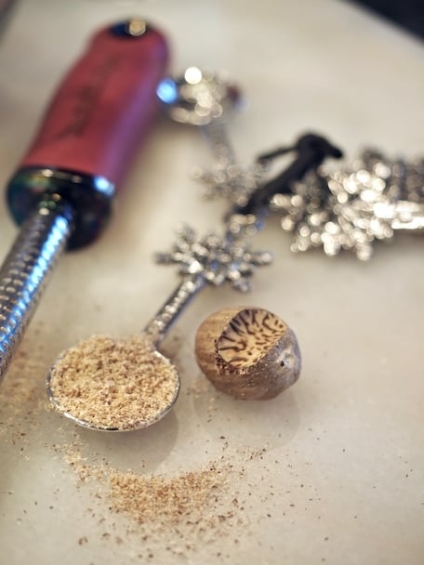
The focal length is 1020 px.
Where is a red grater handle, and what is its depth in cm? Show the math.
Pixel: (103, 104)
Edge pixels: (60, 169), (152, 28)
Apparent size = √((152 - 60)² + (169 - 28)²) = 168 px
Physical size ≈ 4.7 cm
Distance = focal length × physical size / apparent size = 1020 × 4.7 / 168 = 28.5 cm
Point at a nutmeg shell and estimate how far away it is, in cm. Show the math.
Pixel: (247, 352)
Edge pixels: (196, 332), (299, 374)
Apparent size = √((299 - 196)² + (374 - 332)²) = 111 px
Physical size ≈ 2.5 cm
Distance = focal length × physical size / apparent size = 1020 × 2.5 / 111 = 23.0 cm
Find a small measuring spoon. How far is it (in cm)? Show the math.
Pixel: (104, 390)
Edge pixels: (74, 422), (236, 242)
Apparent size = √((236 - 74)² + (422 - 242)²) = 242 px
Physical size ≈ 5.6 cm
Distance = focal length × physical size / apparent size = 1020 × 5.6 / 242 = 23.6 cm
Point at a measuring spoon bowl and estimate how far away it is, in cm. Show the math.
Pixel: (112, 384)
Edge pixels: (46, 383), (178, 385)
Apparent size = √((178 - 46)² + (385 - 383)²) = 132 px
Physical size ≈ 2.9 cm
Distance = focal length × physical size / apparent size = 1020 × 2.9 / 132 = 22.4 cm
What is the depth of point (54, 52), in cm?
34.8
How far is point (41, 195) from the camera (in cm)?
26.1
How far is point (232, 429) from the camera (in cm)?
23.2
